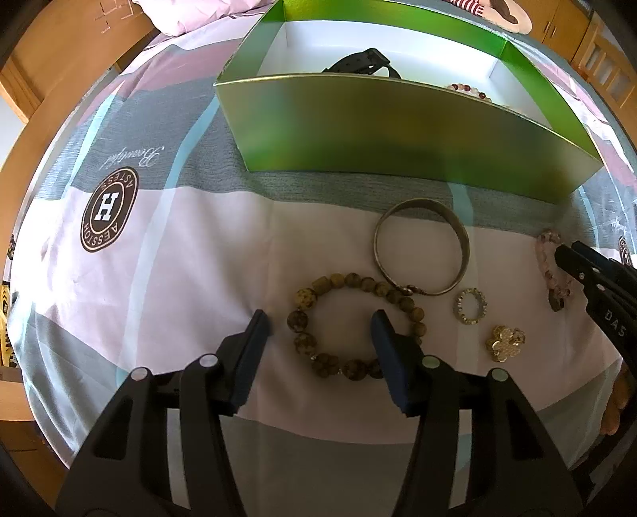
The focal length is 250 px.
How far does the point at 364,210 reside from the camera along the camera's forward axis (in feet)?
0.47

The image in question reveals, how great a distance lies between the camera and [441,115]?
9.6 cm

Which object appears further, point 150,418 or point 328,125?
point 328,125

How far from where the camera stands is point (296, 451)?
9.9 cm

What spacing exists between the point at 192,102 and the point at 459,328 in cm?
29.1

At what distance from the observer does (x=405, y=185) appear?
5.84 inches

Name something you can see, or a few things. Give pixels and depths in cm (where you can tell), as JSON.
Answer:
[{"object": "gold flower brooch", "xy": [503, 341], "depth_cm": 10.8}, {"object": "pink bracelet", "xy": [548, 238]}, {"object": "brown bead bracelet", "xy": [304, 298]}, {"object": "small sparkly ring", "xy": [459, 308]}, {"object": "metal bangle", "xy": [462, 247]}]

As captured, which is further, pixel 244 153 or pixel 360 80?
pixel 244 153

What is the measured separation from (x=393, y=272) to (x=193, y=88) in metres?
0.27

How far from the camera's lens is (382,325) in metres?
0.10

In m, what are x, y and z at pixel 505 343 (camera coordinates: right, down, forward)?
(0.112, 0.054, 0.108)

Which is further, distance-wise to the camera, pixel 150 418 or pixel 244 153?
pixel 244 153

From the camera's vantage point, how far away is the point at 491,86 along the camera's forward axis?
0.653ft

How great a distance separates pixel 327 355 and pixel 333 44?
31.1cm

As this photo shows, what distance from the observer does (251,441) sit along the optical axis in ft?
0.33

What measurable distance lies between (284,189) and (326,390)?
11.9cm

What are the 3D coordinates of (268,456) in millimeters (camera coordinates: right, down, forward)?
(-27, 112, 98)

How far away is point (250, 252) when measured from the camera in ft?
0.45
